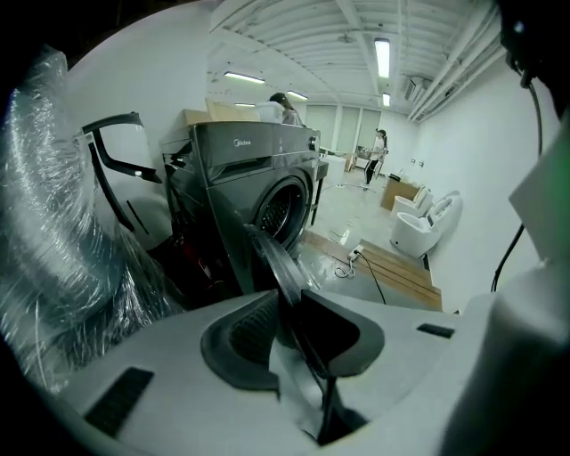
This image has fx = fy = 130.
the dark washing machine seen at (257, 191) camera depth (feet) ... 1.2
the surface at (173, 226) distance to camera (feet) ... 1.6
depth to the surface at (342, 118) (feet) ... 14.6
